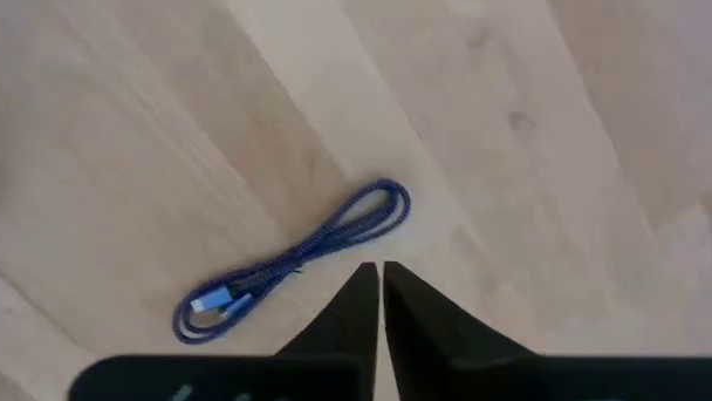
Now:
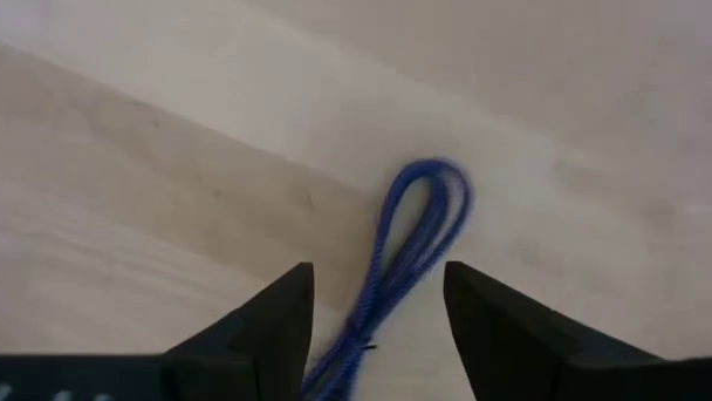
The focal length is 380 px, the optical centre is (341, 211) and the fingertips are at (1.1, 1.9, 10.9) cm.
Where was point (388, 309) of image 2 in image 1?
[322, 253]
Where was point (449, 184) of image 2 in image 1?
[397, 203]
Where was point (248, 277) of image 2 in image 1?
[246, 186]
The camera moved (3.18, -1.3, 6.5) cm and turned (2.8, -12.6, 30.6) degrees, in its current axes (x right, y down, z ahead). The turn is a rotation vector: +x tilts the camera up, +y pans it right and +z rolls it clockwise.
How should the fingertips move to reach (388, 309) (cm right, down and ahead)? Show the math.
Match in image 1: (322, 253)
Lens distortion: small
Without the rotation = (322, 253) rotated by (-2.8, 12.6, -30.6) degrees = (432, 254)
Disparity in y = 254 − 309 = -55 px
Pixels from centre = 254 − 211 = 43 px
Depth = (focal length × move down − pixels from centre × move ahead) / disparity = (380 × (-1.3) − 43 × 6.5) / (-55) = (-494 − 279.5) / (-55) = -773.5 / (-55) = 14.1 cm
Right of the camera = (x − centre x) × depth / focal length = (388 − 341) × 14.1 / 380 = 1.7 cm
Down from the camera = (y − centre y) × depth / focal length = (309 − 211) × 14.1 / 380 = 3.6 cm
Offset = (right, down, depth) − fingertips = (1.7, 3.6, 14.1) − (1.1, 1.9, 10.9) = (0.6, 1.7, 3.2) cm
Between the fingers? no
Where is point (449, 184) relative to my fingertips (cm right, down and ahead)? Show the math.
Match in image 1: (397, 203)
Lens distortion: small
Without the rotation = (397, 203) rotated by (-2.8, 12.6, -30.6) degrees = (475, 169)
Disparity in x = 475 − 449 = 26 px
Pixels from centre = 475 − 341 = 134 px
Depth = (focal length × move right − pixels from centre × move ahead) / disparity = (380 × 3.18 − 134 × 6.5) / 26 = (1208.4 − 871) / 26 = 337.4 / 26 = 13.0 cm
Right of the camera = (x − centre x) × depth / focal length = (449 − 341) × 13.0 / 380 = 3.7 cm
Down from the camera = (y − centre y) × depth / focal length = (184 − 211) × 13.0 / 380 = -0.9 cm
Offset = (right, down, depth) − fingertips = (3.7, -0.9, 13.0) − (1.1, 1.9, 10.9) = (2.6, -2.8, 2.1) cm
Between the fingers? no
